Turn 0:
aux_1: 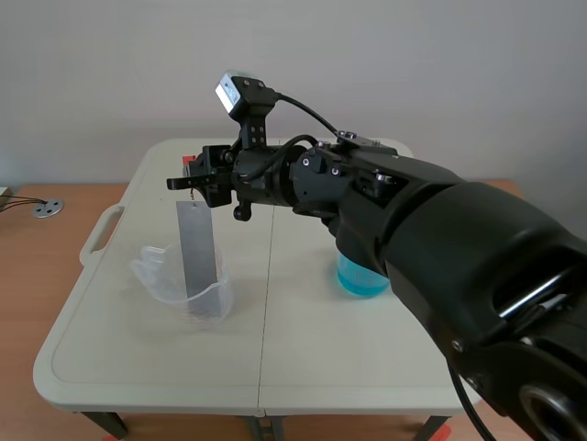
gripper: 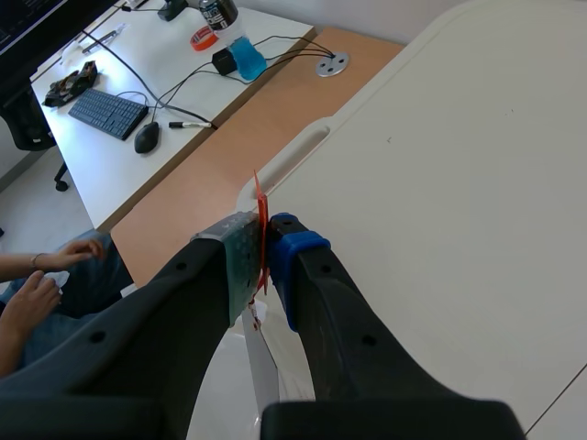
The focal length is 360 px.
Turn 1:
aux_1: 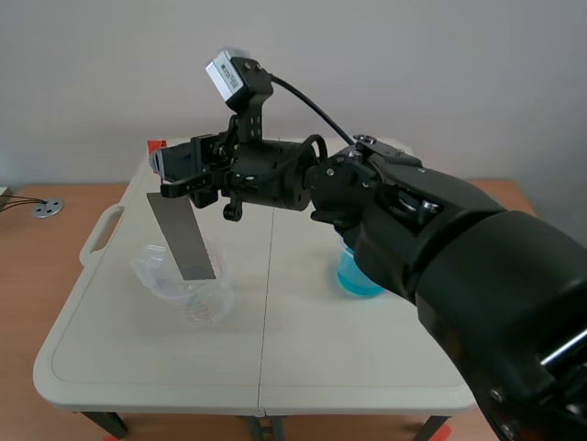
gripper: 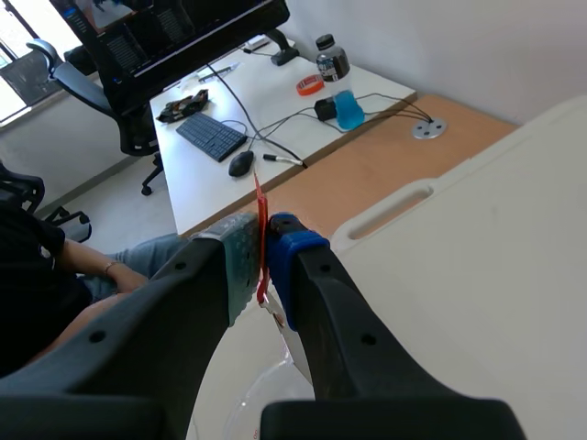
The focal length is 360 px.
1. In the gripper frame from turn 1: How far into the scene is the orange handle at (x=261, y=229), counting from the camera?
~12.7cm
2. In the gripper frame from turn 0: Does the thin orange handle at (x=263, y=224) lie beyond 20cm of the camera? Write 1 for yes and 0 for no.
0
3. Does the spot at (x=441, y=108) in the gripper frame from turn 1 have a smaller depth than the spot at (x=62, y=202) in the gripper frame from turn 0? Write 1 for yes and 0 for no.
1
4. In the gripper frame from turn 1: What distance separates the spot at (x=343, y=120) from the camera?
~89.9cm
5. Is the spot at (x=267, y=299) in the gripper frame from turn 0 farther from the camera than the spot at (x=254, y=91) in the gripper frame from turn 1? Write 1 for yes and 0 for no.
0
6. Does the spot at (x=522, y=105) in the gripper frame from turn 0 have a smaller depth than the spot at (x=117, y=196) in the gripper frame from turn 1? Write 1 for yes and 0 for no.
1
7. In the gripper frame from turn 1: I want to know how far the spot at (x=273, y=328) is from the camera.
~33.1cm
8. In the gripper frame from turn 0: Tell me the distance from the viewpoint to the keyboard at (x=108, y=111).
~104.0cm
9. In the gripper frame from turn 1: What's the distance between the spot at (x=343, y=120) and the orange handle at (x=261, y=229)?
~82.0cm
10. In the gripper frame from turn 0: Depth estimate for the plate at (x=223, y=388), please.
~26.5cm
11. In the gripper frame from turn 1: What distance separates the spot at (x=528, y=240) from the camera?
~29.6cm
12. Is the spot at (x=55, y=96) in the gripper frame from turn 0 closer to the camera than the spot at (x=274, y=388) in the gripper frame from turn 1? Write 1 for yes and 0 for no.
0
